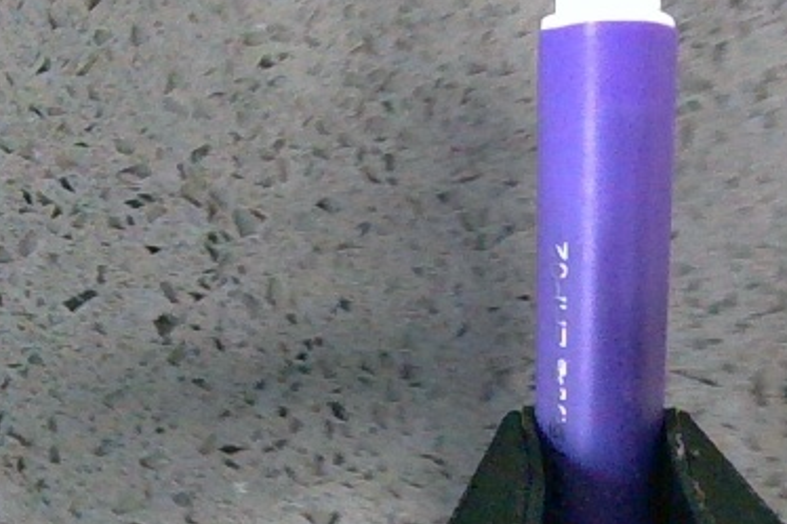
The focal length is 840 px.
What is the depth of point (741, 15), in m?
0.137
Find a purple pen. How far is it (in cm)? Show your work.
Position in the image: (609, 36)
Endpoints: (538, 365), (664, 369)
Size in pixels = √((664 − 538)² + (369 − 365)²) = 126 px
Real size ≈ 1.4 cm
Depth = focal length × real size ÷ size in pixels = 840 × 1.4 ÷ 126 = 9.3 cm
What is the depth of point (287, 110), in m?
0.117
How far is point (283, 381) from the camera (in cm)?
11.5
